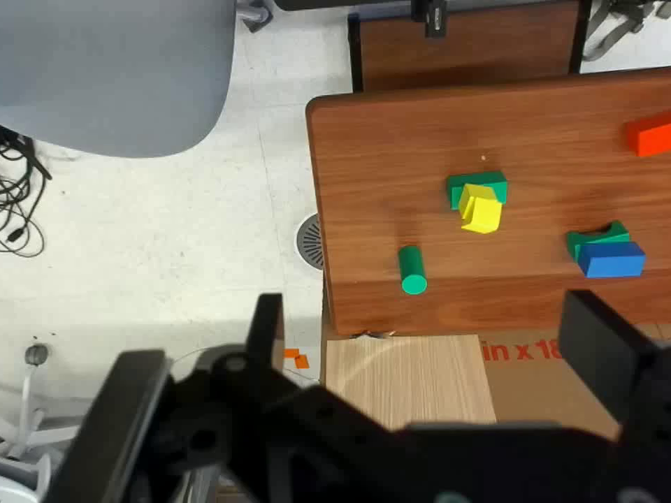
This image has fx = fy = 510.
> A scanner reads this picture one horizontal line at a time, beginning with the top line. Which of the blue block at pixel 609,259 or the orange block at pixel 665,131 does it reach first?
the orange block
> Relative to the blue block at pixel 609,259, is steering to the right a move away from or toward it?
toward
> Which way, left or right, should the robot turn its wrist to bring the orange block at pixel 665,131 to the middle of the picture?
right
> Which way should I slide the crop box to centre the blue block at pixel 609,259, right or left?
right
